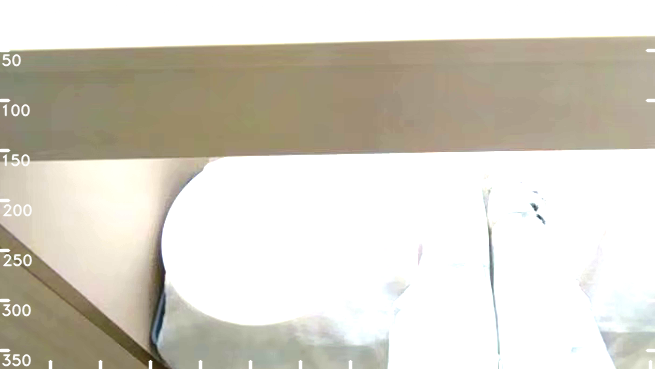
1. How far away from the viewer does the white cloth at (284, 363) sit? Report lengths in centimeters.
I'd estimate 72.0 cm.
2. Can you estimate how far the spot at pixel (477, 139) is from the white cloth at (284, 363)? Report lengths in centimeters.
It's about 45.2 cm.
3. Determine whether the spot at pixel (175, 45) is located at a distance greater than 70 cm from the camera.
No
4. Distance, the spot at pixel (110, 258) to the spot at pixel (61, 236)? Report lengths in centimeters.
I get 8.1 cm.
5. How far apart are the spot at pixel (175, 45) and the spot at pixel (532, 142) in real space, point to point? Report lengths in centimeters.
Roughly 20.8 cm.
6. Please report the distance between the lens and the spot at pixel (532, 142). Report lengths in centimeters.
Around 36.2 cm.
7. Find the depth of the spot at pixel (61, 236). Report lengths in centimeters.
58.5 cm.
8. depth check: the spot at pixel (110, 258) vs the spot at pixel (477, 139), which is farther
That's the spot at pixel (110, 258).
